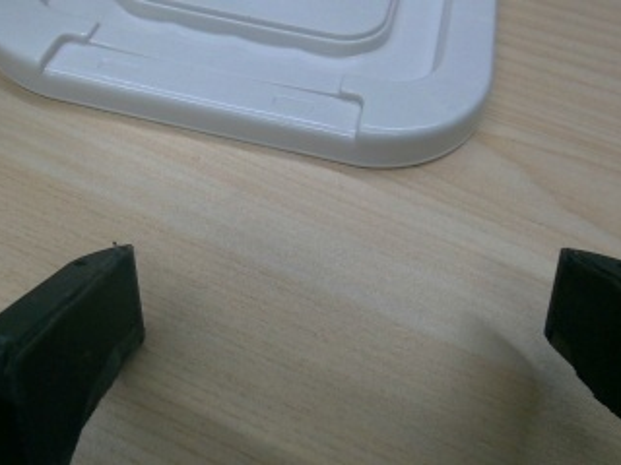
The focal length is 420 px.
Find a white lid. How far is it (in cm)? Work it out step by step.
Position in the image: (348, 82)
Edges: (18, 83), (490, 83)
Size in pixels = 490 - 18 = 472 px
True size ≈ 14.3 cm
Depth = focal length * true size / size in pixels = 420 * 14.3 / 472 = 12.7 cm
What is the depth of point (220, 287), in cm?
10.3
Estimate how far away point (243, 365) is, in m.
0.095
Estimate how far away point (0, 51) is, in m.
0.123
